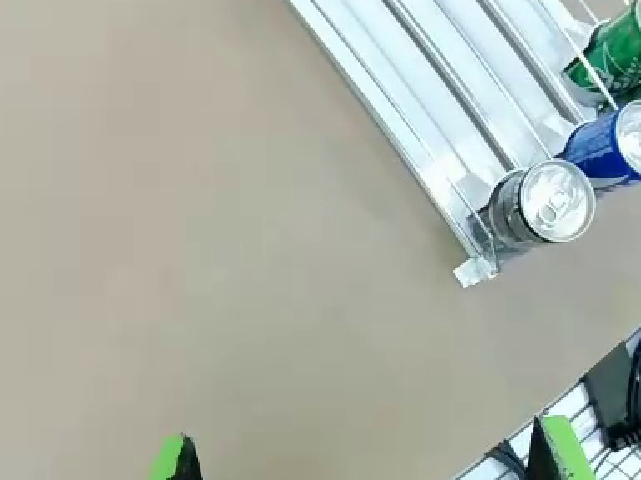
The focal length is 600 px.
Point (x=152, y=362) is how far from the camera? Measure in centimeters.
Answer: 45.5 cm.
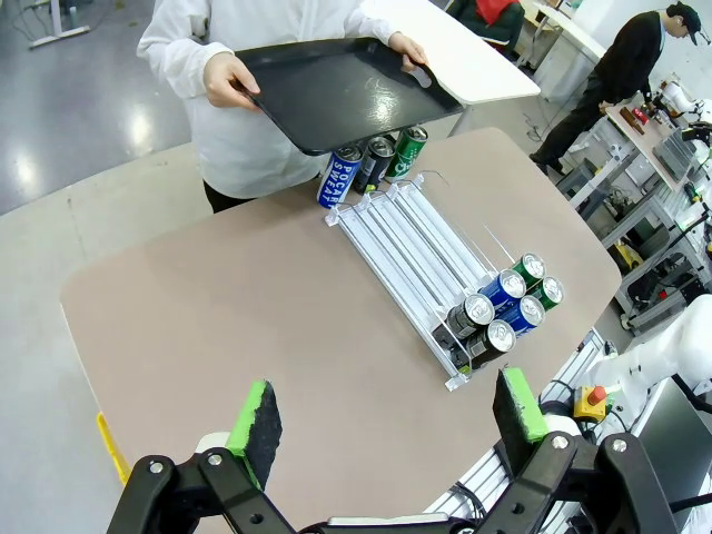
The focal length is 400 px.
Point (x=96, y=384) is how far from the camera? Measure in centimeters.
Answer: 47.4 cm.
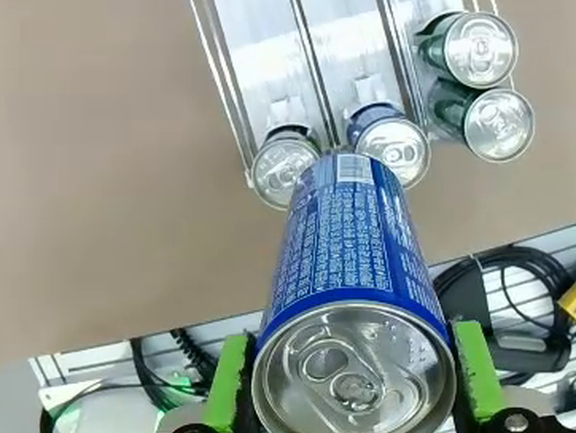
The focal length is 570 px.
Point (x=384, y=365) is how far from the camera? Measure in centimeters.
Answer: 14.3 cm.
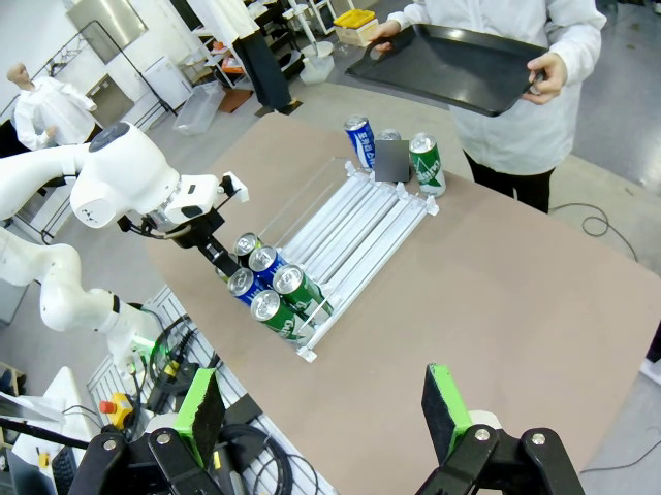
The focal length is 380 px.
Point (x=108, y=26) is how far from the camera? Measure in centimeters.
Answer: 297.7 cm.
